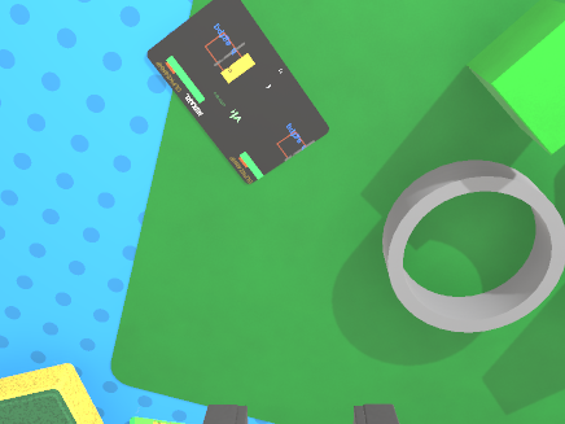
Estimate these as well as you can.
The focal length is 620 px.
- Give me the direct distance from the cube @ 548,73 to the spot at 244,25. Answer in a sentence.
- The straight-line distance between the cube @ 548,73 and the spot at 244,25 is 14.0 cm.
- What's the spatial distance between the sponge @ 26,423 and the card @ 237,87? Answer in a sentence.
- In the real scene, the sponge @ 26,423 and the card @ 237,87 are separated by 23.7 cm, point to point.
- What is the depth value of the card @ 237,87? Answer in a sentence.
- The picture puts the card @ 237,87 at a depth of 31.3 cm.
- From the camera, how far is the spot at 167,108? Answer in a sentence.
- The range from the camera to the spot at 167,108 is 32.0 cm.
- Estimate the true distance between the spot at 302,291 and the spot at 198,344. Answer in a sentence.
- Going straight from the spot at 302,291 to the spot at 198,344 covers 7.4 cm.
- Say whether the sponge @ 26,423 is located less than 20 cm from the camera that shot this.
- Nope.
